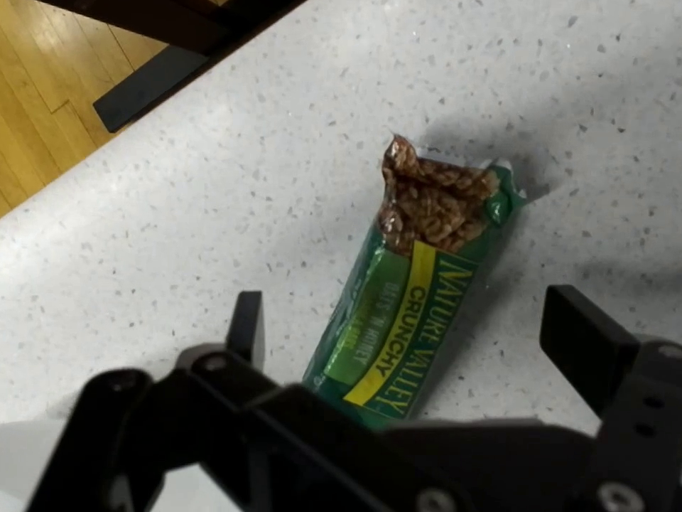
Operator: Are the camera and the packet at (404,313) separated by more than 40 cm? Return a boolean.
Robot: false
Operator: What's the as-the-crow-flies distance from point (70,35) to the packet at (404,313)?
Robot: roughly 131.7 cm
Operator: Estimate, in the real 3D scene, the distance from point (89,102) to point (253,89).
Robot: roughly 120.2 cm
Operator: Need depth of point (416,284) from the camera.
Robot: roughly 19.2 cm
Operator: Between point (253,89) and point (70,35), which is nearer the lens?
Robot: point (253,89)
